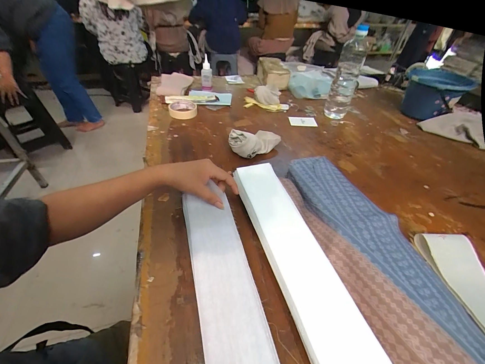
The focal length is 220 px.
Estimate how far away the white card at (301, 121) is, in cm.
77.2
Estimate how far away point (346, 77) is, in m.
0.671
